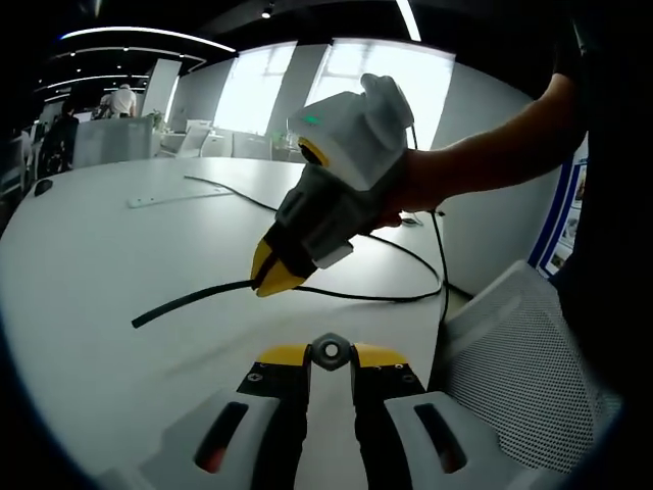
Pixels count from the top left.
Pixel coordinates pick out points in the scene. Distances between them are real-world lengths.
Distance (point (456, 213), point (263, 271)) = 226 centimeters.
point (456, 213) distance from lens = 195 centimeters.
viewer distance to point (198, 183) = 55 centimeters.
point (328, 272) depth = 35 centimeters.
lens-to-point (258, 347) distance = 18 centimeters.
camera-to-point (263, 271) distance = 19 centimeters.
